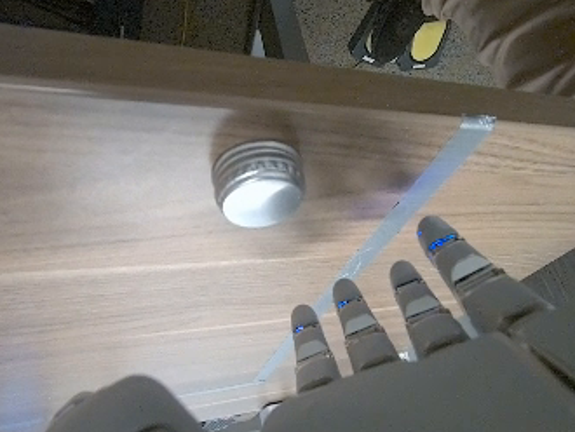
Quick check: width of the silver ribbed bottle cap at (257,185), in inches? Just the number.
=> 1.4
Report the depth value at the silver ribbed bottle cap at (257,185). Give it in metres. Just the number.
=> 0.152
